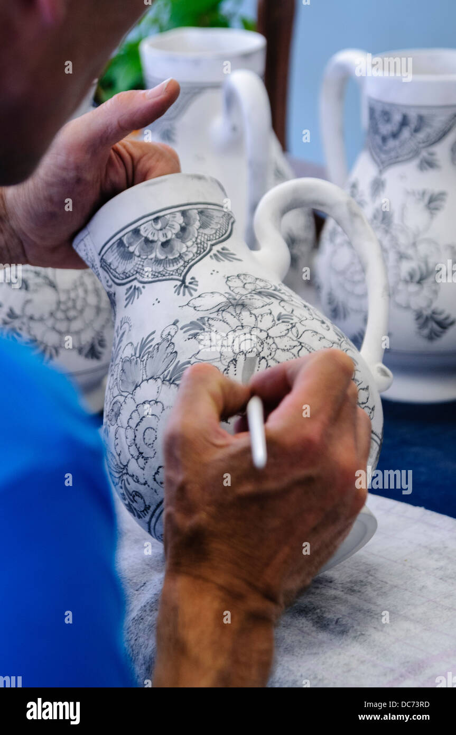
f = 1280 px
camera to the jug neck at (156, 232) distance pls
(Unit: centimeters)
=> Around 79.9 cm.
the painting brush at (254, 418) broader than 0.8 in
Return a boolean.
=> False
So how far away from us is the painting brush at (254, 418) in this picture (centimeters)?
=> Around 65.3 cm.
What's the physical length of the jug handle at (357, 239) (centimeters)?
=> Around 15.2 cm.
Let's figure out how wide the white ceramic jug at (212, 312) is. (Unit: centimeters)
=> Around 21.7 cm.
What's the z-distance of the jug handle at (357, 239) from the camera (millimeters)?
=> Around 868 mm.
